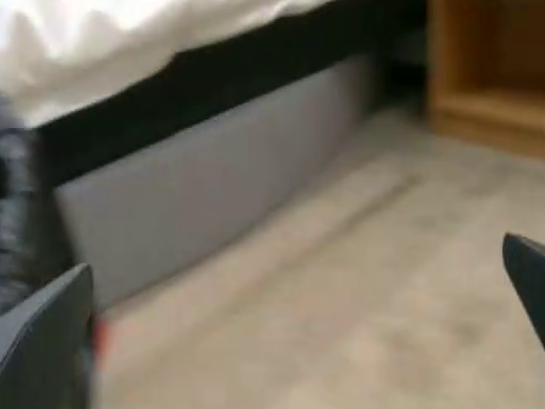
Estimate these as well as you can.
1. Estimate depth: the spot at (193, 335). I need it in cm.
approx. 80.1 cm
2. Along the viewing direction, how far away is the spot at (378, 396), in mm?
approx. 667 mm
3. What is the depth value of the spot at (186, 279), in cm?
approx. 92.6 cm
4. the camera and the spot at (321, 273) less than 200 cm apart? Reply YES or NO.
YES
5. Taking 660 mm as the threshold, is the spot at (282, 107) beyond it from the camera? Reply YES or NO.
YES
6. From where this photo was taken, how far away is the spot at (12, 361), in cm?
approx. 8.8 cm
